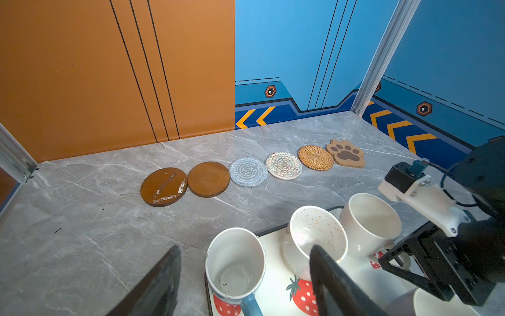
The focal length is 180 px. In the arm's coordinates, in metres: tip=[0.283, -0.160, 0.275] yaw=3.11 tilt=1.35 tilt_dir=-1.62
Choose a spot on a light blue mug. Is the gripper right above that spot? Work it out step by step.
Light blue mug: pixel (235, 262)
Where the gripper would land: below the image
Gap right in the image ≈ -0.001 m
Gap up in the image ≈ 0.090 m
Image right, in the arm's axes = (cos(yaw), sin(yaw)) = (cos(3.11), sin(3.11)) = (-1.000, 0.032)
Image up, in the arm's axes = (-sin(yaw), cos(yaw)) = (-0.032, -1.000)
Move = gap right × image right + gap up × image up = -0.001 × (-1.000, 0.032) + 0.090 × (-0.032, -1.000) = (-0.002, -0.090) m
Goal = tip + move = (0.283, -0.160) + (-0.002, -0.090) = (0.281, -0.250) m
Distance to move = √((-0.002)² + (-0.090)²) = 0.090 m
Lined up (within 0.02 m)? 0.090 ≥ 0.02, so no
